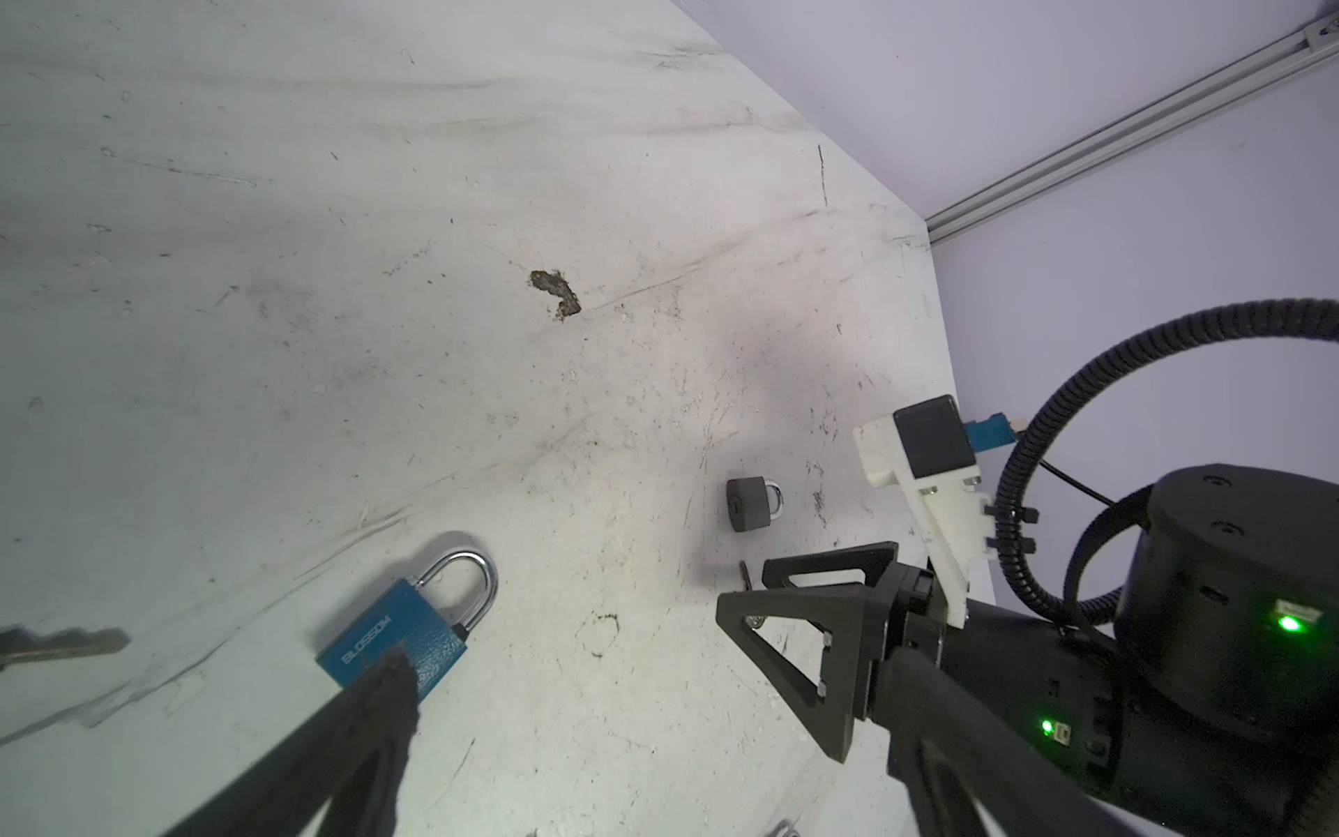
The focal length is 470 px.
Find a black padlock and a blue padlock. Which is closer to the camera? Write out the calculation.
Black padlock: at (746, 492), depth ~ 30.9 cm
Blue padlock: at (402, 620), depth ~ 17.4 cm
Comparison: 17.4 < 30.9
Closer to the camera: blue padlock
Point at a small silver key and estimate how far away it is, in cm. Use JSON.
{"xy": [104, 643], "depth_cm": 13.8}
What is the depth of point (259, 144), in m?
0.188
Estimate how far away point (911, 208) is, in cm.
69.3
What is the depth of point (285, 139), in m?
0.194
